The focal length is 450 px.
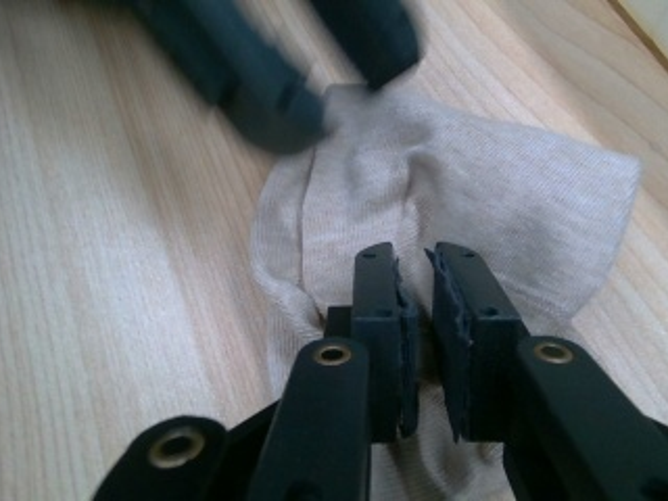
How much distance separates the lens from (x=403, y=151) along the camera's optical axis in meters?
0.102

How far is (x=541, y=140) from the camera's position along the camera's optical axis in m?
0.096

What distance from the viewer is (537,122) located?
143 millimetres

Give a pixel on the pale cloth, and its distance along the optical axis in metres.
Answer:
(456,199), 0.093 metres

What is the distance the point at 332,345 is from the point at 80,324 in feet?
0.290

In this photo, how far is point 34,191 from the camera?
141 millimetres

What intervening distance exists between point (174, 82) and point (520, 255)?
0.127 metres

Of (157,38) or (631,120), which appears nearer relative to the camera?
(157,38)

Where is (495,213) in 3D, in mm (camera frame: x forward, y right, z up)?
(89, 33, 7)

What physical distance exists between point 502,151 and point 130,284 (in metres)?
0.102

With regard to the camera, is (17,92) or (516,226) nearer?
(516,226)

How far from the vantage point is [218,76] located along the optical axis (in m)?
0.088

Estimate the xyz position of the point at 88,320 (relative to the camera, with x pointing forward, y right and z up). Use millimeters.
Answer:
(124, -64, -18)

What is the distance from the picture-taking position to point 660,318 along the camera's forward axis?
0.116 metres

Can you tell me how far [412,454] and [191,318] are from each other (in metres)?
0.066

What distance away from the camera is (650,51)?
0.154 metres

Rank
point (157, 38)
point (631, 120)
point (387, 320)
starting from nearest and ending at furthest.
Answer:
1. point (387, 320)
2. point (157, 38)
3. point (631, 120)

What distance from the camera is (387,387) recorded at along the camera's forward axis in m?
0.069
